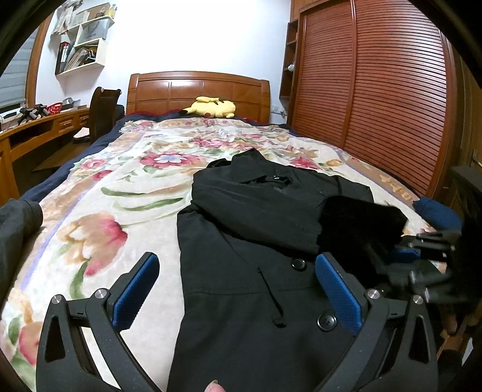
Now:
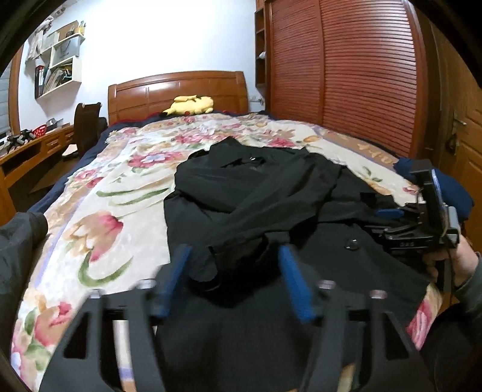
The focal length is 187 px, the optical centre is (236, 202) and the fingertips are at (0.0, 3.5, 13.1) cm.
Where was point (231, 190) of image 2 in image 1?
[255, 213]
